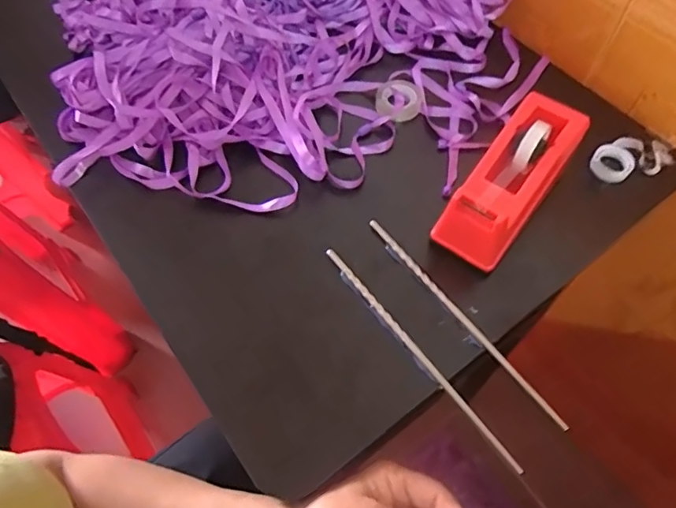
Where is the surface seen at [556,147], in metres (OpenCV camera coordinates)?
(0.182, -0.089, 0.426)

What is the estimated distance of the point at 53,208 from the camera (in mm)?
1397

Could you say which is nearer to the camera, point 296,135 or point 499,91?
point 296,135

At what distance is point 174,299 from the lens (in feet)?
1.488

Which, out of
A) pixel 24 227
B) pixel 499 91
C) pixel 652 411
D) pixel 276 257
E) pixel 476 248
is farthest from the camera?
pixel 24 227

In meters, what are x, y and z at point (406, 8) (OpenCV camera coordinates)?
(0.079, -0.285, 0.597)

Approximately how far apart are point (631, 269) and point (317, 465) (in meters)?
0.552

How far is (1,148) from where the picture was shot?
1231mm

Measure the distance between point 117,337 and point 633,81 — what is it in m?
1.147

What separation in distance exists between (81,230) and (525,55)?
1.317 meters

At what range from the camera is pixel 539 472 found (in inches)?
36.11

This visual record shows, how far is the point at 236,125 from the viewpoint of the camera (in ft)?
1.649

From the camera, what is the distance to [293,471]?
364mm

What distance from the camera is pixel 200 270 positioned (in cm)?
46.3

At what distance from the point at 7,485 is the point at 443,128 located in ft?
1.529

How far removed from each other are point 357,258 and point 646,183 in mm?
292

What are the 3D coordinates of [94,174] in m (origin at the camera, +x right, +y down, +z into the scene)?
(-0.241, -0.079, 0.509)

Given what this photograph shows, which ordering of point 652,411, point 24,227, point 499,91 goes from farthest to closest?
point 24,227
point 652,411
point 499,91

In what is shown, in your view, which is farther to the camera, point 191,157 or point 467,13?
point 467,13

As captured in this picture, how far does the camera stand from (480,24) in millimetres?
577

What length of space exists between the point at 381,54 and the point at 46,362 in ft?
2.339

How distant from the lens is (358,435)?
14.77 inches
